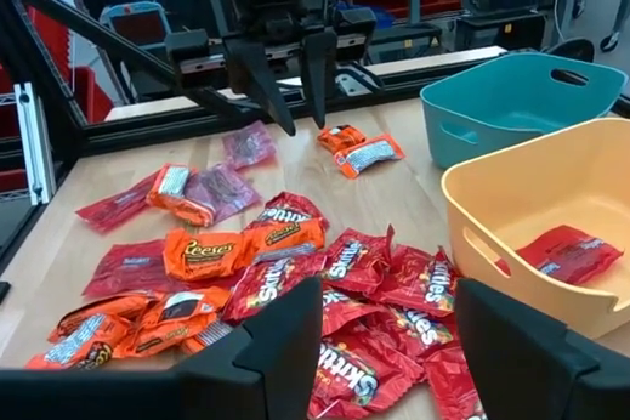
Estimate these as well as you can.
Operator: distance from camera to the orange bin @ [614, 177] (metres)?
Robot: Roughly 0.358 m
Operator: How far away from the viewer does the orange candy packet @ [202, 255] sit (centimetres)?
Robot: Roughly 34.2 cm
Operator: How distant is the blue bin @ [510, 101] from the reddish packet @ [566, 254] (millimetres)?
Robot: Roughly 281 mm
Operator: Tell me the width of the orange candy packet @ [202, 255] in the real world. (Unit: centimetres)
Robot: Roughly 6.0 cm
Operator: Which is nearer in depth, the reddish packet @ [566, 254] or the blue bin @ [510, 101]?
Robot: The reddish packet
